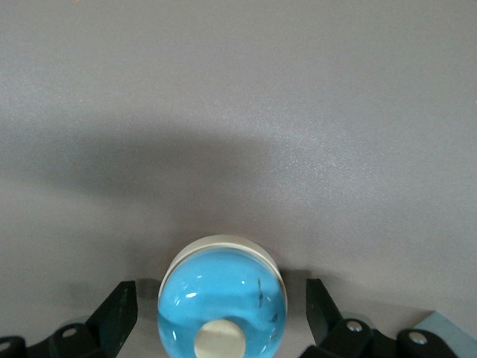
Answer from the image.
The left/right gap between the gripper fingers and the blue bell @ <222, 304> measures 0.3 centimetres to the right.
